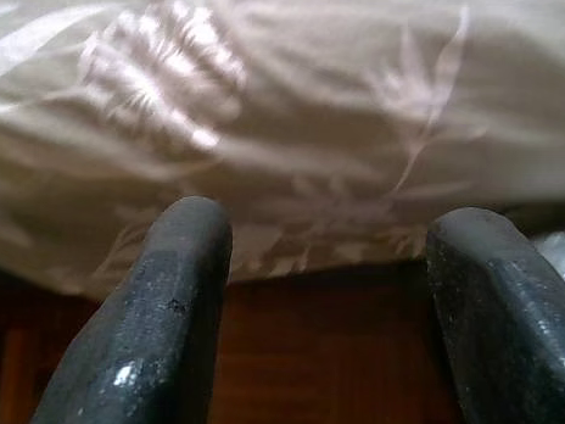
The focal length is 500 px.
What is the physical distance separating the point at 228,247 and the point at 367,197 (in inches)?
6.64

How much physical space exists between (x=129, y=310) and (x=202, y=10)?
8.35 inches

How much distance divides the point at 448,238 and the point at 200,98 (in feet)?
0.58

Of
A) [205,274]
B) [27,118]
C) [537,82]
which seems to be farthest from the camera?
[27,118]

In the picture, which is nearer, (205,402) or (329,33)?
(205,402)

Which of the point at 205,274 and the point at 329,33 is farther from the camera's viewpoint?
the point at 329,33

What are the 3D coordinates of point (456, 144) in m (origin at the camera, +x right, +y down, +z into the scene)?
(0.082, -0.032, 0.230)

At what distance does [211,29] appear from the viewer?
0.787 ft

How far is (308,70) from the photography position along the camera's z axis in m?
0.23

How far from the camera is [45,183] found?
0.27 meters

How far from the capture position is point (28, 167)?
0.26 m

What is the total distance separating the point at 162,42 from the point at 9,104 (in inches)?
3.43

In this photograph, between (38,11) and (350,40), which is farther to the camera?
(38,11)

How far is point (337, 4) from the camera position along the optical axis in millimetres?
229

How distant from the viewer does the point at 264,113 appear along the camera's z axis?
0.779 ft

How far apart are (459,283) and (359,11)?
17.8 cm

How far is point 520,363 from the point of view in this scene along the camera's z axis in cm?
6.2

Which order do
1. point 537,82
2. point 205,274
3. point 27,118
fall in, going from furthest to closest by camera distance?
point 27,118 > point 537,82 > point 205,274

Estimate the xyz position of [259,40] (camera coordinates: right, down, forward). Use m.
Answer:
(-0.011, -0.082, 0.235)

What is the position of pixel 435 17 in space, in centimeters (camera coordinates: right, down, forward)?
(7.0, -8.9, 22.1)

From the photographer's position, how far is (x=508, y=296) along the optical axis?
6.7 centimetres

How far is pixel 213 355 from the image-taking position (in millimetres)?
80

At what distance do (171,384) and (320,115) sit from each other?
191 millimetres
